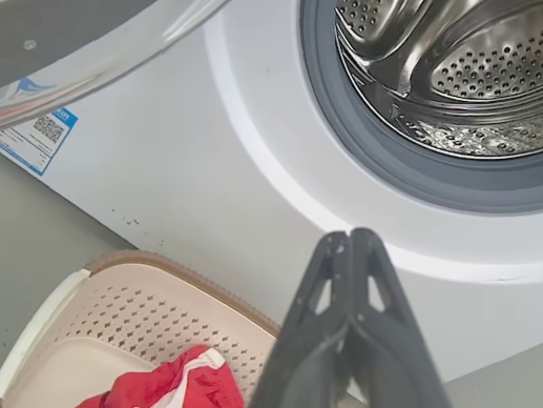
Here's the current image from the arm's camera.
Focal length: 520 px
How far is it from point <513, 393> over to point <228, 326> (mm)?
762
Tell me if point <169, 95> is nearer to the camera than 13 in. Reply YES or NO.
NO
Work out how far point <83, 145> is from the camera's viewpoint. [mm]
567
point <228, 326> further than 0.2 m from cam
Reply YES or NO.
YES
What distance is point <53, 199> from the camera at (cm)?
64.7
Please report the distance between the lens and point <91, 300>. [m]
0.507
